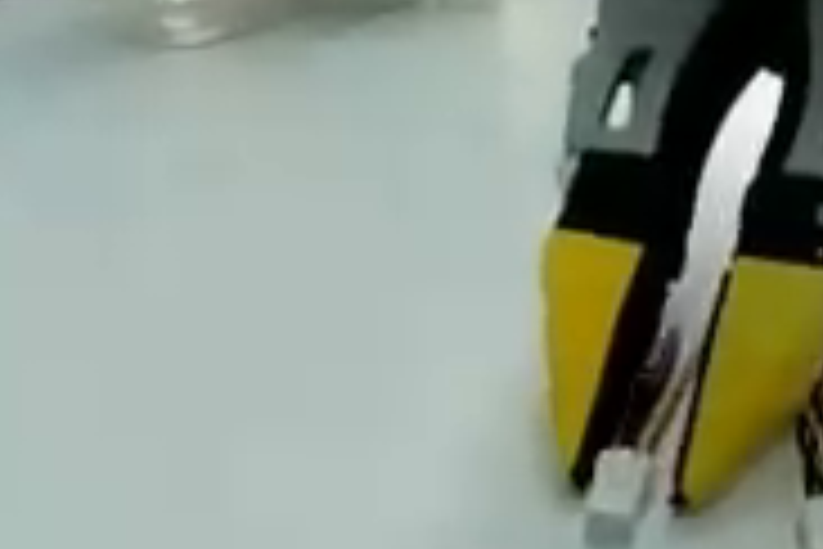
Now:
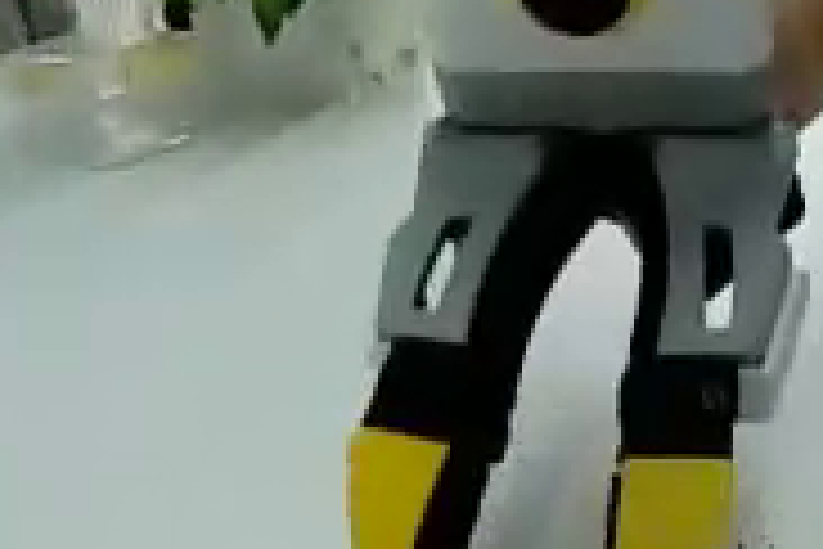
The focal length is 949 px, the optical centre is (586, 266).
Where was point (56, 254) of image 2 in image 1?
[121, 114]
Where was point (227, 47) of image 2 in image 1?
out of view
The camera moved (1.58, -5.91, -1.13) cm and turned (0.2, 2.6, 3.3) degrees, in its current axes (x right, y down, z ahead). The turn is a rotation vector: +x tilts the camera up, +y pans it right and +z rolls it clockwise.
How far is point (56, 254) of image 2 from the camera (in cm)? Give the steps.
In image 1: (121, 114)
Lens distortion: too large to triangulate
Depth by eye ≈ 46.8 cm
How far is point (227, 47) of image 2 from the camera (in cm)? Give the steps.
In image 1: out of view, so can't triangulate
Depth by eye ≈ 63.9 cm
